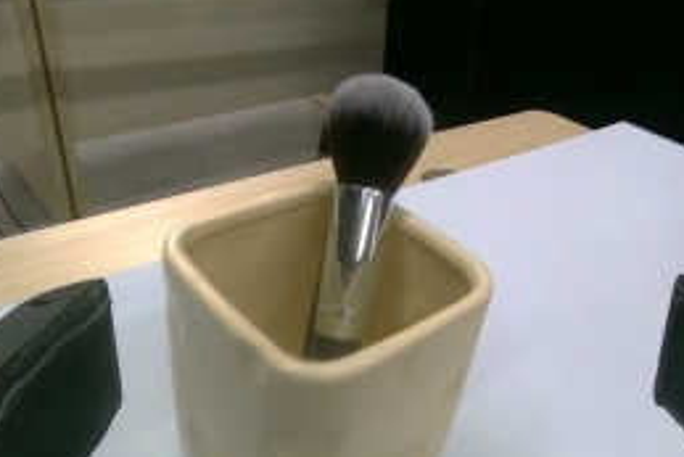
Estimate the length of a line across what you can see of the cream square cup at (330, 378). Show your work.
Physical size ≈ 9.5 cm
Opposite edges: (176, 391), (468, 368)
Apparent size = √((468 - 176)² + (391 - 368)²) = 293 px
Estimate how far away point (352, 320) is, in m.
0.20
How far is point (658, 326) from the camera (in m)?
0.34
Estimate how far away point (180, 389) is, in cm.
18.9
